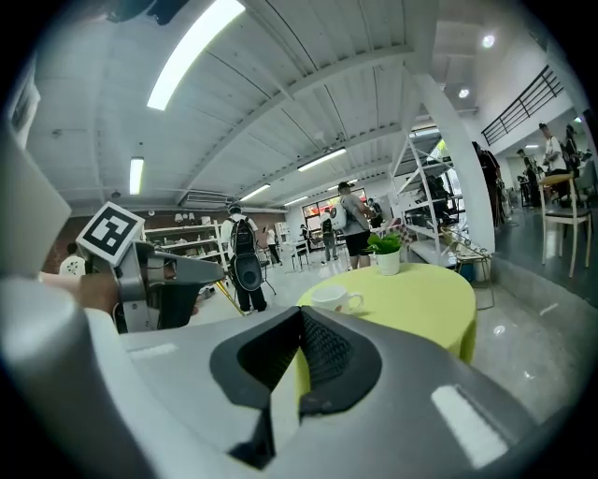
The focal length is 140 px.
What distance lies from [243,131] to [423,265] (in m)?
2.42

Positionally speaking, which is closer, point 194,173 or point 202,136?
point 202,136

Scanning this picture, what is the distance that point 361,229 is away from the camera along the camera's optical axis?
1938 millimetres

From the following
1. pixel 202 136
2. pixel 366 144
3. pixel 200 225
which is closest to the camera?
pixel 202 136

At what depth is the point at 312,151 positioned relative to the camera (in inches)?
113.10

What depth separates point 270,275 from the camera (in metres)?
3.75

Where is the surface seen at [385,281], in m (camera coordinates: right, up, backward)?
(0.330, -0.172, -0.493)

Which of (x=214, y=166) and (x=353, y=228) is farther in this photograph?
(x=214, y=166)

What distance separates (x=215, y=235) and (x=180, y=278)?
4483mm

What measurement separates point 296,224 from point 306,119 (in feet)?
10.37

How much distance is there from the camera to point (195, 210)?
3.73 metres

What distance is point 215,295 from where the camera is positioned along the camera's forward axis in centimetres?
290.5

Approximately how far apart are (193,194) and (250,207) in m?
1.86

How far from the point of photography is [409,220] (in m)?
2.40

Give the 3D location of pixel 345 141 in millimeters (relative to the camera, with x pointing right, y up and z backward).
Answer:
(934, 2029, -2590)

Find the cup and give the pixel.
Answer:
(332,299)

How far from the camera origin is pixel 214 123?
1.48m

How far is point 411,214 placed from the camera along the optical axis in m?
2.25
